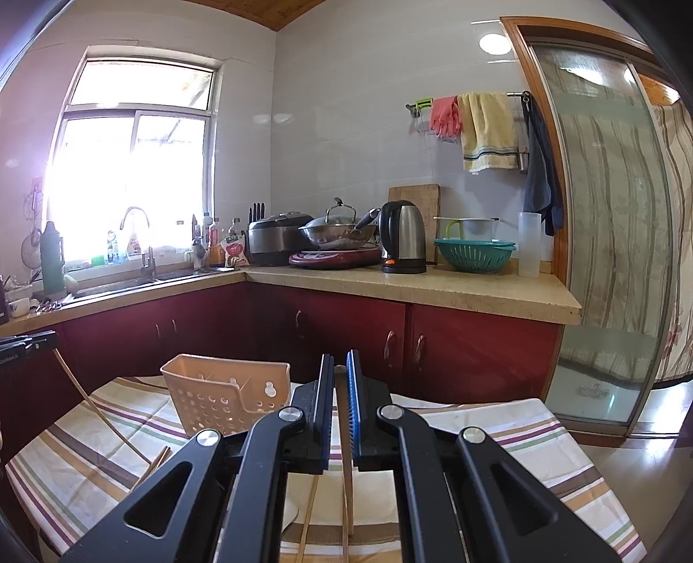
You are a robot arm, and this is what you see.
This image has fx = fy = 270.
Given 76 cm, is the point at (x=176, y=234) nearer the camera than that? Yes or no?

No.

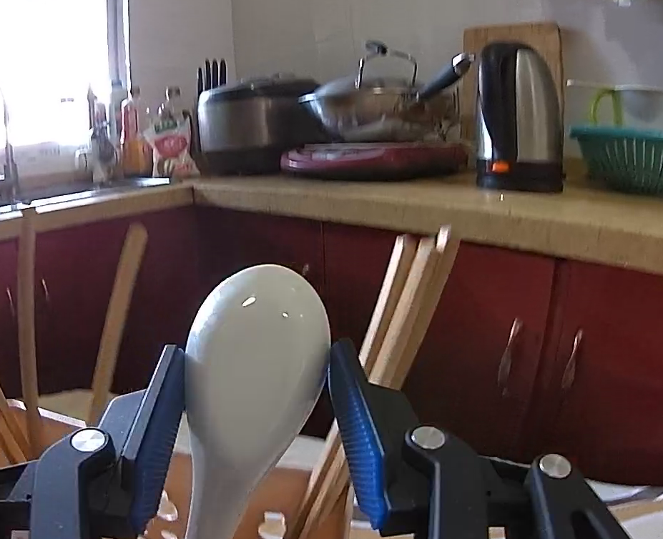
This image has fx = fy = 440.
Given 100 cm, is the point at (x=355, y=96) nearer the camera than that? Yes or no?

Yes.

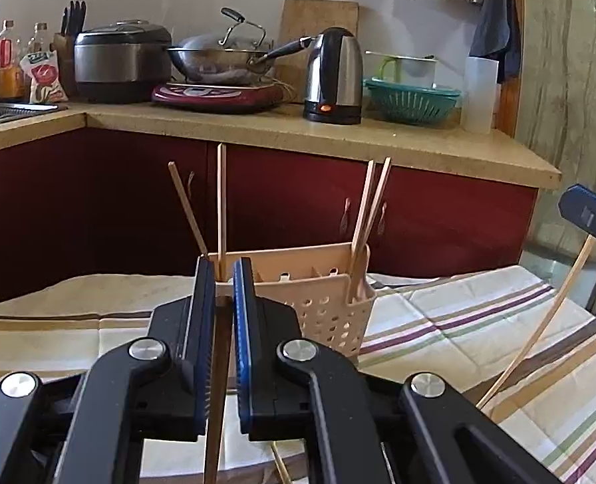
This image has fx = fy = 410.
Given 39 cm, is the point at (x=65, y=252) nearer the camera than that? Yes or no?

No.

